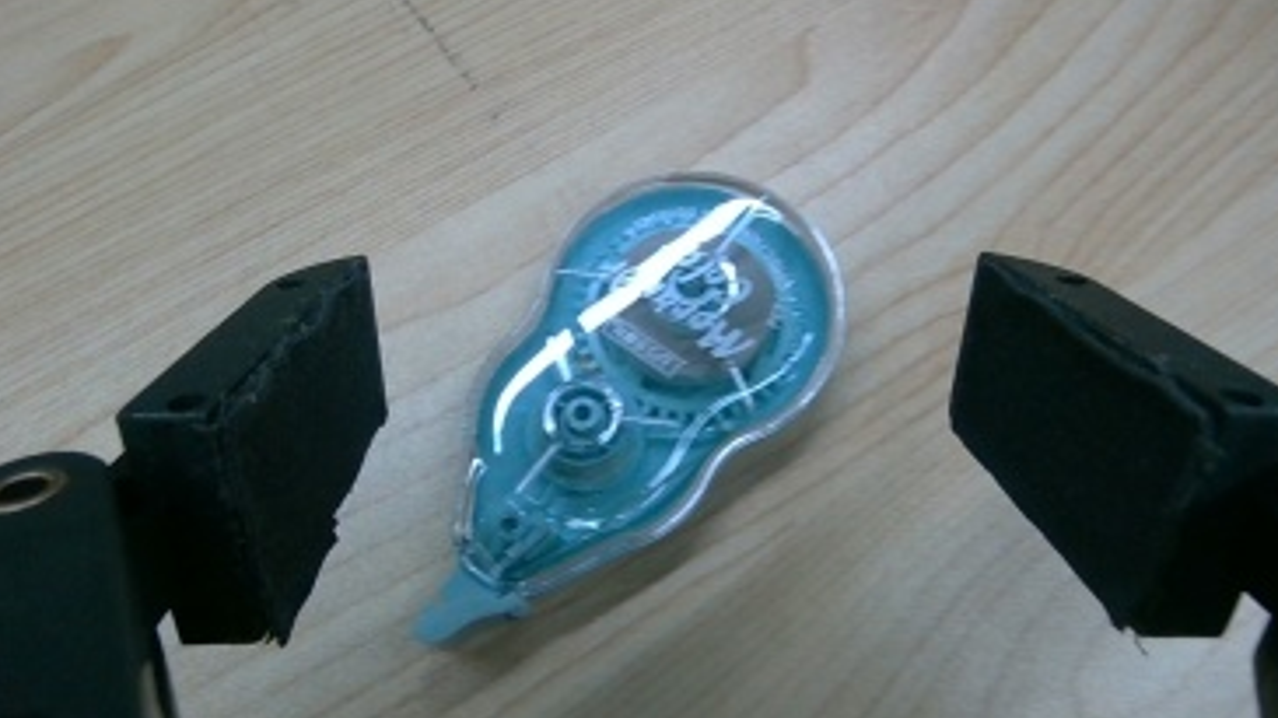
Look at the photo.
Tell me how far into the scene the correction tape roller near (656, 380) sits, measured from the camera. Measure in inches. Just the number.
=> 4.8
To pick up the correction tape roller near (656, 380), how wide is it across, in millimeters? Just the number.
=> 38
